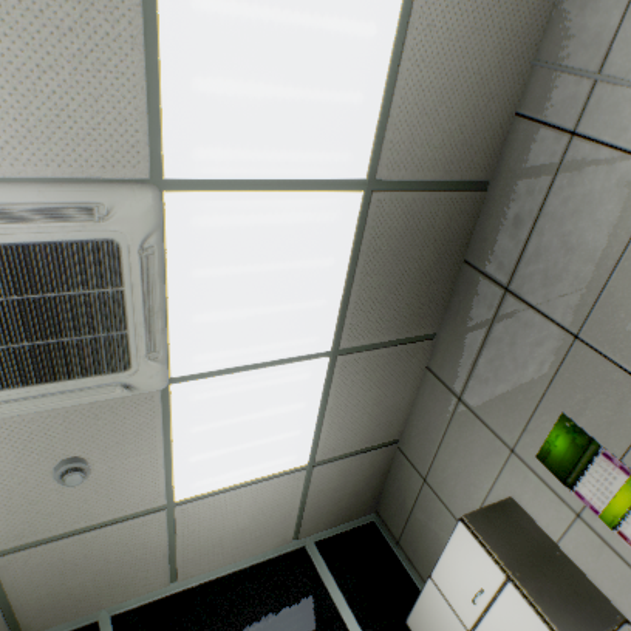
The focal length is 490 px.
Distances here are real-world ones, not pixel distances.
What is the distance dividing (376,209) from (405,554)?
291 cm

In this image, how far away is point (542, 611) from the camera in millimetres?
2266

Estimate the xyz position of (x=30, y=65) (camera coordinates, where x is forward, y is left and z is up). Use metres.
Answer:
(1.67, 0.90, 0.78)

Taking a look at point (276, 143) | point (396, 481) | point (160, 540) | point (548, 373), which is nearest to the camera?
point (276, 143)

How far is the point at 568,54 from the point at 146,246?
208 cm

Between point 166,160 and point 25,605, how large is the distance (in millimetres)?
2833

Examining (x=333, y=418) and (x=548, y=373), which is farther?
(x=333, y=418)

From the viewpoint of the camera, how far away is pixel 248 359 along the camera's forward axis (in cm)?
270

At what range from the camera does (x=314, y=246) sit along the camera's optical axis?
8.28 ft

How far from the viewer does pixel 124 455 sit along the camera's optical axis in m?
2.65

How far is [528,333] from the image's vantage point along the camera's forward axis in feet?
8.86

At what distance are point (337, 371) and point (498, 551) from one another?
53.5 inches

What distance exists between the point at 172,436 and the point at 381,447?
1.72m

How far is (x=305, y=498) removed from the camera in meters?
3.70

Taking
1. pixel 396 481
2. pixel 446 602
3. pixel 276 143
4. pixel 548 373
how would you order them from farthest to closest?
pixel 396 481, pixel 446 602, pixel 548 373, pixel 276 143

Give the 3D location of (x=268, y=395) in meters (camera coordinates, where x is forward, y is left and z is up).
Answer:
(2.91, 0.28, -0.49)

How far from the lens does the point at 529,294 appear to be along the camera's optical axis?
2.67m

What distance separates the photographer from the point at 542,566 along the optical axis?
2487mm

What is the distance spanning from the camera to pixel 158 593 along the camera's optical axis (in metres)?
3.41

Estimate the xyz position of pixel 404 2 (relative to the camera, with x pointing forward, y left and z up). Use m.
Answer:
(2.14, -0.36, 1.23)

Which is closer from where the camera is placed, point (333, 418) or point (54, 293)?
point (54, 293)

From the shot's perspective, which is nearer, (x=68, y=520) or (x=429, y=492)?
(x=68, y=520)

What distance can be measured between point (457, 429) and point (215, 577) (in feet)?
7.05
